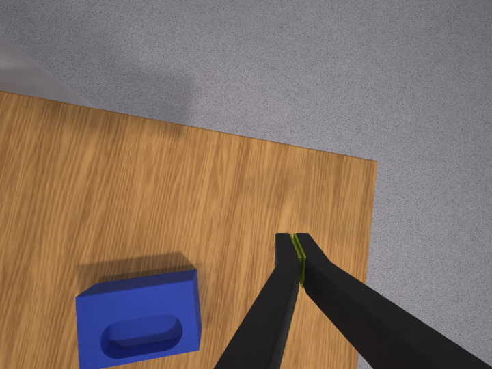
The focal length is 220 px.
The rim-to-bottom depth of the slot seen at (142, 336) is 1.3 centimeters.
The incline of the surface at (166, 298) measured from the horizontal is 0 degrees.
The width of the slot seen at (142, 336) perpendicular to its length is 2.9 centimeters.
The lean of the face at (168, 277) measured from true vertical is 0 degrees.
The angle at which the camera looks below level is 82 degrees.
